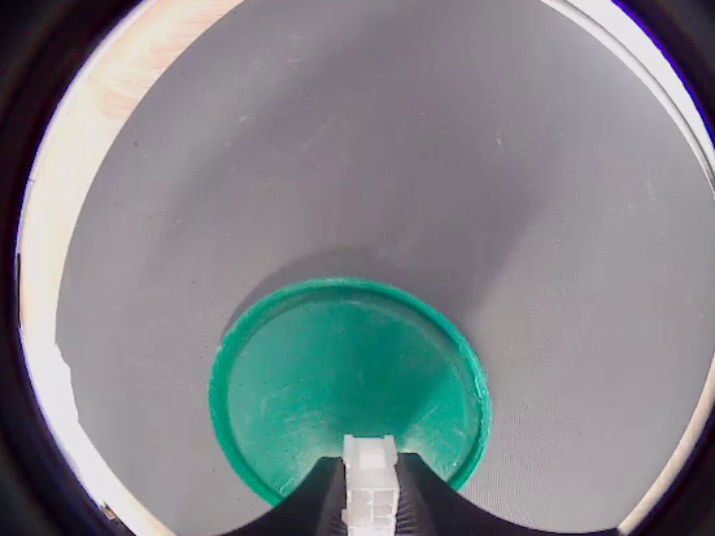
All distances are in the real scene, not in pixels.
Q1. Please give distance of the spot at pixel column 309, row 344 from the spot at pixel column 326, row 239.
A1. 0.031 m.

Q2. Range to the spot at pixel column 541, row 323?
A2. 0.099 m.

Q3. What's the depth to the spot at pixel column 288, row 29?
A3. 0.122 m.

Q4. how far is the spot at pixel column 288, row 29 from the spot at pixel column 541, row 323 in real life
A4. 0.156 m.

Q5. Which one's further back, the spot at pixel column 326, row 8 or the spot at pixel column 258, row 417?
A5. The spot at pixel column 326, row 8.

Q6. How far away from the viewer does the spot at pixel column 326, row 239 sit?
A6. 0.108 m.

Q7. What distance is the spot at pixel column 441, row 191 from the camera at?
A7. 0.107 m.

